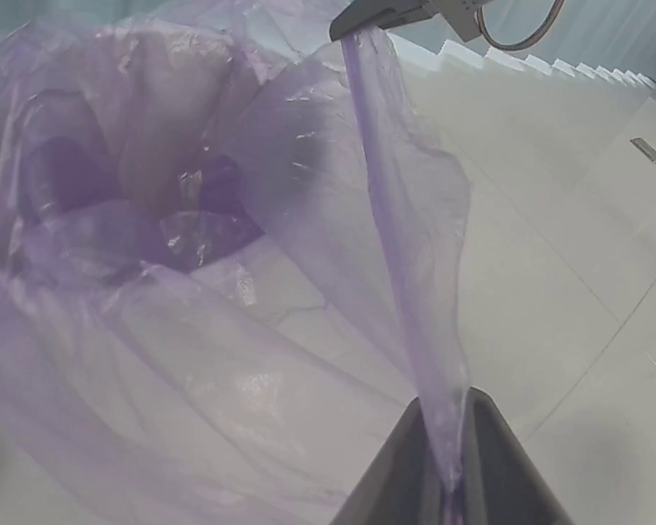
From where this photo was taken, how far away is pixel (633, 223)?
611 millimeters or so.
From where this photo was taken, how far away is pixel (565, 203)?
607 millimeters or so.
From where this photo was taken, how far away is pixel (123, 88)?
232 millimeters or so.
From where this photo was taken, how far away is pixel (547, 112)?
829 millimeters or so.
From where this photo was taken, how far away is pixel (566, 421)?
363 millimeters or so.
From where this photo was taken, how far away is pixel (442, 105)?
726 millimeters or so.
